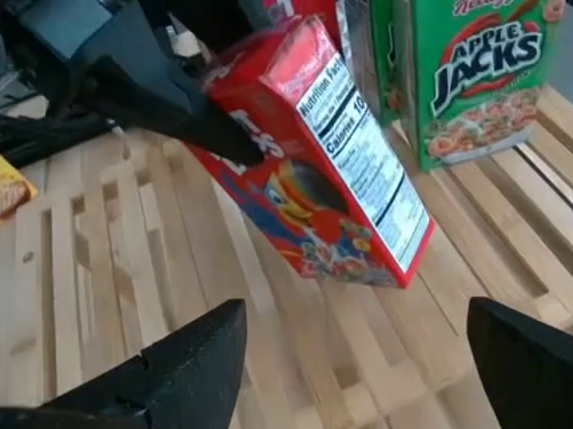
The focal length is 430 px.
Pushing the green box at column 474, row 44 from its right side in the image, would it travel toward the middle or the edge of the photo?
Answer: the middle
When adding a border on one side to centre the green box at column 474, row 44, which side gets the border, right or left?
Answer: right
